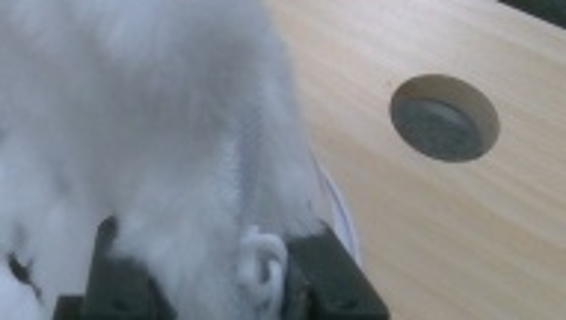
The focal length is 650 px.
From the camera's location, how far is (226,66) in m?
0.09

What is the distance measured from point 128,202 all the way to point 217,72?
0.94 inches

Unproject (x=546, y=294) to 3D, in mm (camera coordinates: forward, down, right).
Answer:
(281, 55, 103)

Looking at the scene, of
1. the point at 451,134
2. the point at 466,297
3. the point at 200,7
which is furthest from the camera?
the point at 451,134

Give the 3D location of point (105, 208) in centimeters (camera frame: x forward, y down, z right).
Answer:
(10.2, 0.8, -2.9)

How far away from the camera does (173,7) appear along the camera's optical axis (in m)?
0.09

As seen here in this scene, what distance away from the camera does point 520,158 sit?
1.038ft

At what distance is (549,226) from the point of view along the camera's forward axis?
0.981 ft

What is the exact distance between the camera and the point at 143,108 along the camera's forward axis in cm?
9.0

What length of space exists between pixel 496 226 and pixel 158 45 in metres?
0.24

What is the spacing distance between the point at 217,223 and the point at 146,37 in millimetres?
27

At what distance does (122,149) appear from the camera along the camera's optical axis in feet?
0.31

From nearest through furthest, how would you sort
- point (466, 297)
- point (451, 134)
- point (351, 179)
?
point (466, 297) → point (351, 179) → point (451, 134)

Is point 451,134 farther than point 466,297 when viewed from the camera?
Yes

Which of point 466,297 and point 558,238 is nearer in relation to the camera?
point 466,297

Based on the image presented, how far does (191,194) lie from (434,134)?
0.24 m

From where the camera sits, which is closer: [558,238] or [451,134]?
[558,238]

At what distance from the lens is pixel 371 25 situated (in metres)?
0.35

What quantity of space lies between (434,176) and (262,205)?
0.22m

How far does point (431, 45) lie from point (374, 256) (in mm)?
122

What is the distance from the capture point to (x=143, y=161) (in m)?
0.09

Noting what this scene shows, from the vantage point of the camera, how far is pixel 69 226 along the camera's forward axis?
11.3 cm

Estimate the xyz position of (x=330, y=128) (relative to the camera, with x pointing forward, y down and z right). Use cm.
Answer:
(30.9, -1.4, 2.0)
